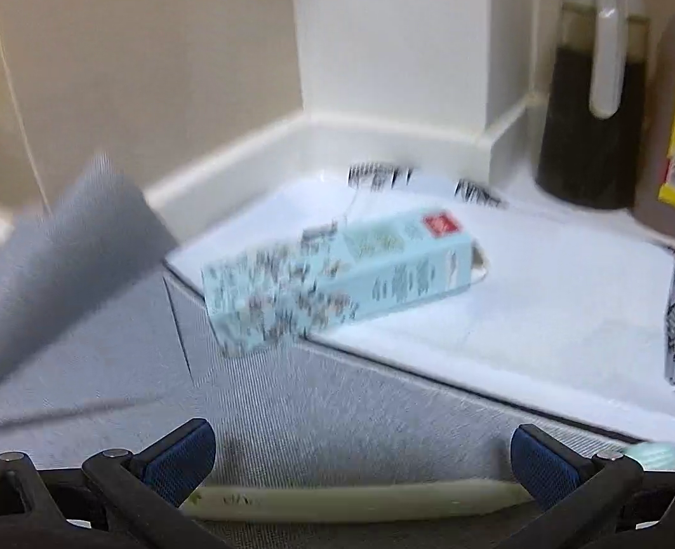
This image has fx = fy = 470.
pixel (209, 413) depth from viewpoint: 18.8 cm
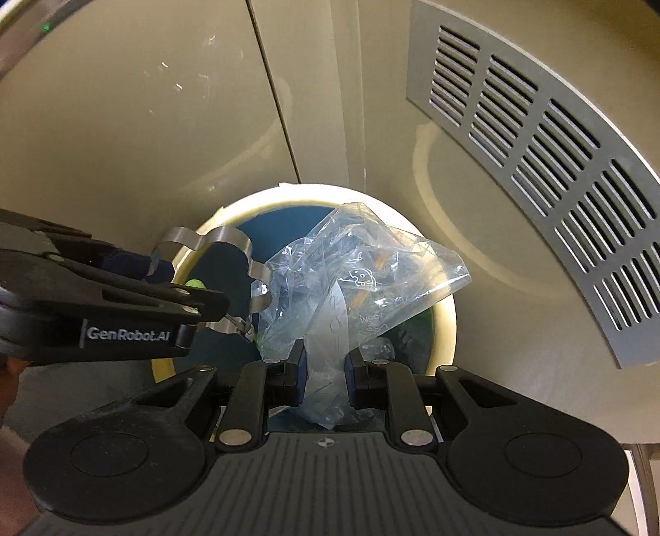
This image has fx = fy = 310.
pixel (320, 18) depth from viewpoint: 20.1 cm
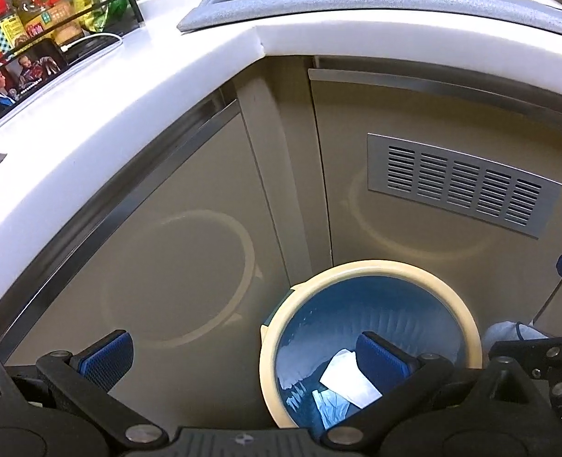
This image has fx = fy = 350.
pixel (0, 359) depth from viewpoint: 15.9 cm
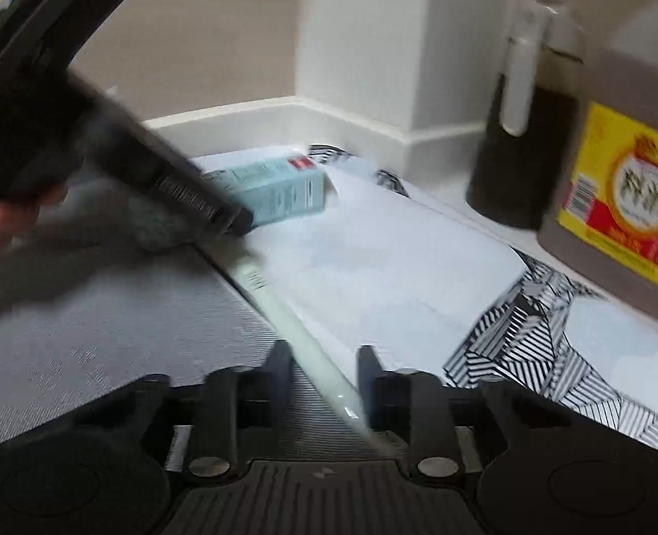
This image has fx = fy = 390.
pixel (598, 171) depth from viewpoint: 21.6 cm
